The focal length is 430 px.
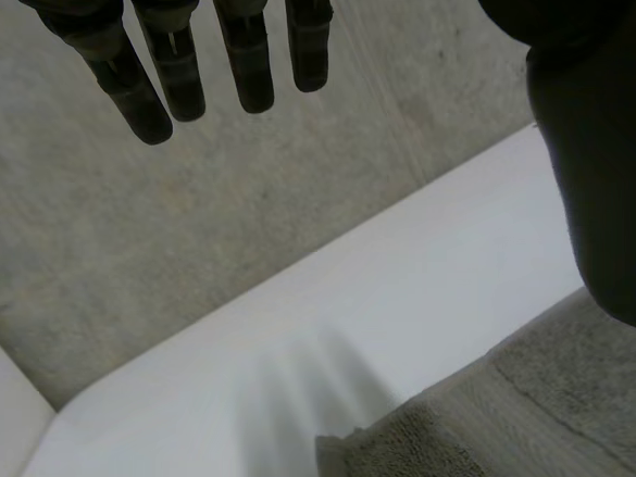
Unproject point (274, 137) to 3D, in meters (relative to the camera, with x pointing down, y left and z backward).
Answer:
(-0.129, 0.056, -0.546)

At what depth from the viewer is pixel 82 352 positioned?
0.530 m

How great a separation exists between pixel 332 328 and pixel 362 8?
41.9 centimetres

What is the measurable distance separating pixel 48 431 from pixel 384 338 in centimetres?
40.7

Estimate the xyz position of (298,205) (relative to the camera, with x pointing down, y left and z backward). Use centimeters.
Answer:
(-4.3, 2.6, -56.9)

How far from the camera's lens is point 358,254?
49.4cm

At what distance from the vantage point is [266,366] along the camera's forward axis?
36.3cm

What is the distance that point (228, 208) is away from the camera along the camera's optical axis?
54.6 centimetres

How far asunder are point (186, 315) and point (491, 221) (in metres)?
0.387

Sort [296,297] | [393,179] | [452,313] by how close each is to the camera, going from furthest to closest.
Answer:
1. [393,179]
2. [296,297]
3. [452,313]

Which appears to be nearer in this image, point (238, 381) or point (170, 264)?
point (238, 381)

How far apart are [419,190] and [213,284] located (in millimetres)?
311

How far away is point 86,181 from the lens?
0.498 meters

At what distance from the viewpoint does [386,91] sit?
575 mm

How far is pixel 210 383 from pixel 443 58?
50.9 centimetres

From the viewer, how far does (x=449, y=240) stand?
411 millimetres

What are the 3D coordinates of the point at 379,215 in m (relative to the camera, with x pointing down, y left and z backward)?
(-0.031, -0.085, -0.586)

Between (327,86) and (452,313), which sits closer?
(452,313)

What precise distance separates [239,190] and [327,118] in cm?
14.9

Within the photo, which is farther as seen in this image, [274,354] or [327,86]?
[327,86]

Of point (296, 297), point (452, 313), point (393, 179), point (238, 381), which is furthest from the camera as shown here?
point (393, 179)

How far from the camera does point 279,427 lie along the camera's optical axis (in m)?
0.281

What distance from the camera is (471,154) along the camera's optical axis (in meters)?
0.624
